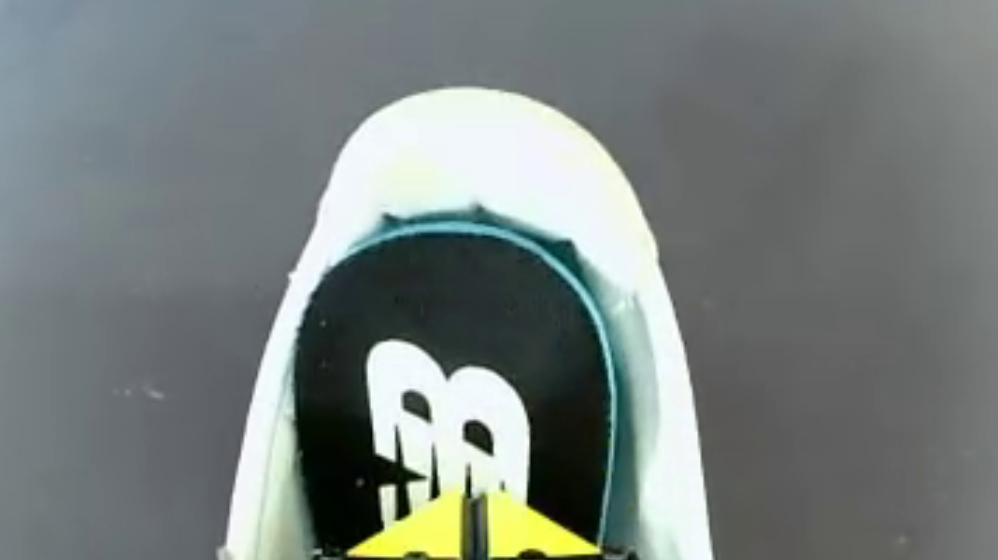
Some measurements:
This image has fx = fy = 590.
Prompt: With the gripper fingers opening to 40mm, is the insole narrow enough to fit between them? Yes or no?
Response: no

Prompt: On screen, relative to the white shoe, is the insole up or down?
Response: down

